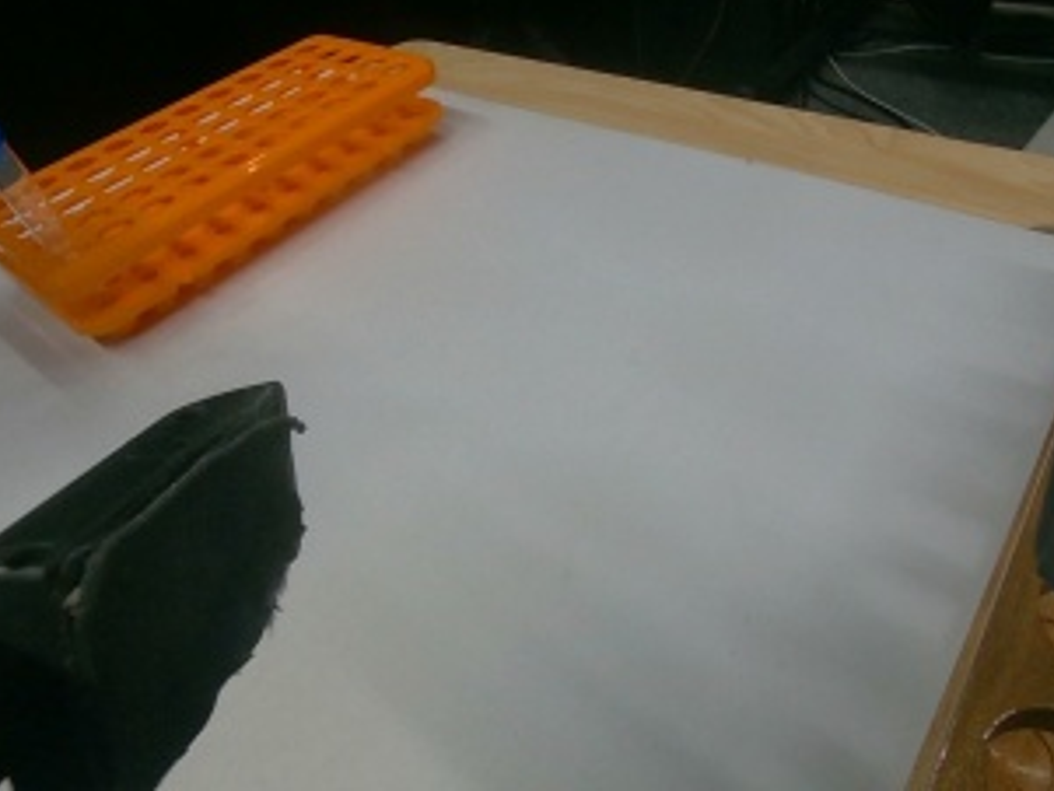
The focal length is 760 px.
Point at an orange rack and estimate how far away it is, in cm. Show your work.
Location: (194, 187)
Opposite edges: (25, 283), (432, 70)
Size in pixels = √((432 - 25)² + (283 - 70)²) = 459 px
Real size ≈ 23.5 cm
Depth = focal length × real size / size in pixels = 760 × 23.5 / 459 = 38.9 cm
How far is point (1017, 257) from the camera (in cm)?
31.9
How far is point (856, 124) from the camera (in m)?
0.45
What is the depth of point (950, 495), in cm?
24.4
